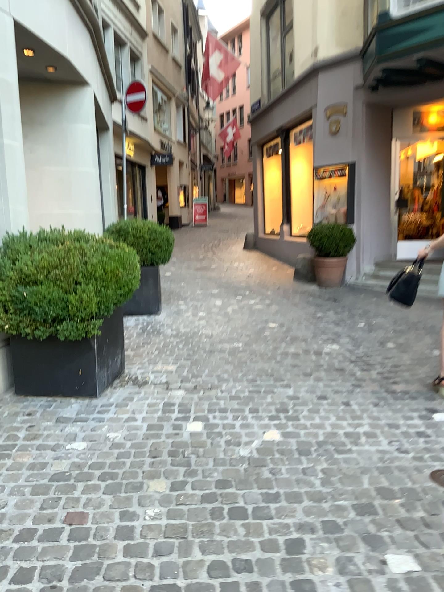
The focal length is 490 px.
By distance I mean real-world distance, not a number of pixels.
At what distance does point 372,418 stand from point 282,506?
44.3 inches

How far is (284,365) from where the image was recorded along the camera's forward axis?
4.05 meters

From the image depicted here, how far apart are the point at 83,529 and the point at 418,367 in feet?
9.83

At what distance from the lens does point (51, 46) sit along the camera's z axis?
170 inches

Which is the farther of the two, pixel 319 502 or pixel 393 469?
pixel 393 469

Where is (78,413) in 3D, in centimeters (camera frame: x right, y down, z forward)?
(-90, 78, 309)

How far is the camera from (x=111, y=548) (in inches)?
73.4

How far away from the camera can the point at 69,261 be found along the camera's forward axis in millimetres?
3160

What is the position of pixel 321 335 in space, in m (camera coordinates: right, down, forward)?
(1.02, 0.46, 4.96)

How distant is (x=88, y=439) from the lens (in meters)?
2.74

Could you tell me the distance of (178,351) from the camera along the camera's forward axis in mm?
4453

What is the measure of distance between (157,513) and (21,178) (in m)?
2.69

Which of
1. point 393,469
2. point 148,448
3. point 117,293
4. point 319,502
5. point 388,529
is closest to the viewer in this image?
point 388,529

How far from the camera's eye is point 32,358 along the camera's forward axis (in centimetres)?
338

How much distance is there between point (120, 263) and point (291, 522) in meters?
2.00

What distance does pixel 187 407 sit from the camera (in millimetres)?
3213

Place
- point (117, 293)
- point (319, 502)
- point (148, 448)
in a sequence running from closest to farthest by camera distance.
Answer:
point (319, 502) → point (148, 448) → point (117, 293)

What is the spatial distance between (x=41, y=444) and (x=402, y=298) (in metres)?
2.48

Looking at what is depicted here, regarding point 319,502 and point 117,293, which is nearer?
point 319,502

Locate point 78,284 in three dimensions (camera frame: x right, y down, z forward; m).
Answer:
(-0.91, -0.03, 3.14)

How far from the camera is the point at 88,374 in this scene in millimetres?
3330

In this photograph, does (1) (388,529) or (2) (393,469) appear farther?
(2) (393,469)

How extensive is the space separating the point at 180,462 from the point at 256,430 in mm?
554
